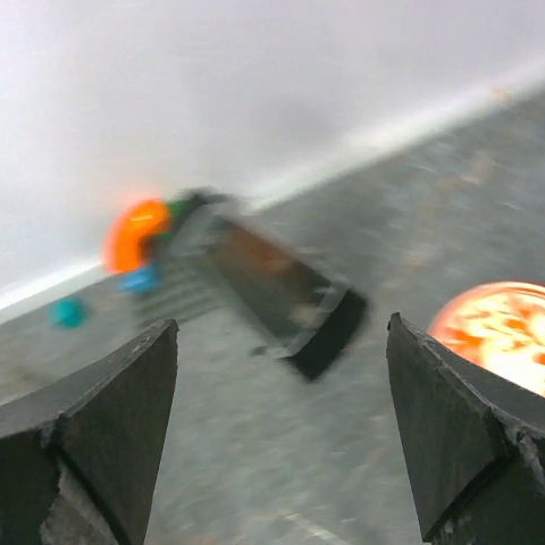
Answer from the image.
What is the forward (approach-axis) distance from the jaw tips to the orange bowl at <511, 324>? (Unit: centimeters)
I'd say 11.9 centimeters.
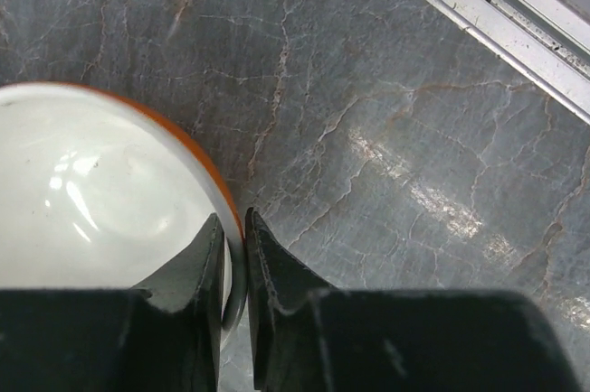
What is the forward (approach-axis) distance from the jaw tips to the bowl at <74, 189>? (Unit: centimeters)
I'd say 1.8 centimeters.
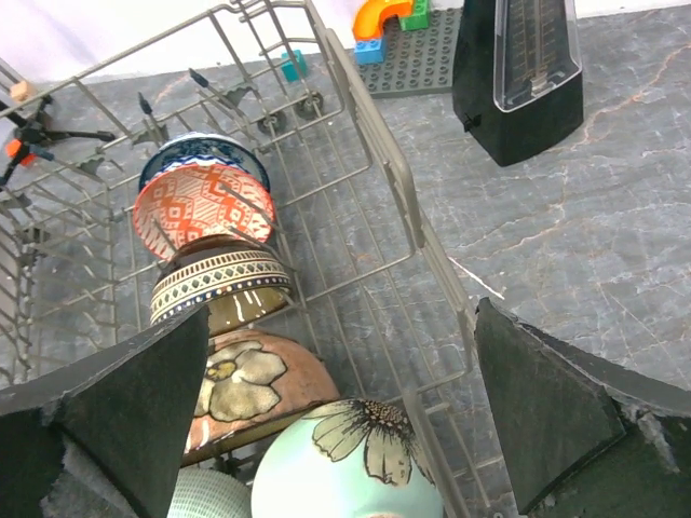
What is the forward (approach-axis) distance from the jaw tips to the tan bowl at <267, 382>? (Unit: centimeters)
I'd say 3.6 centimeters.
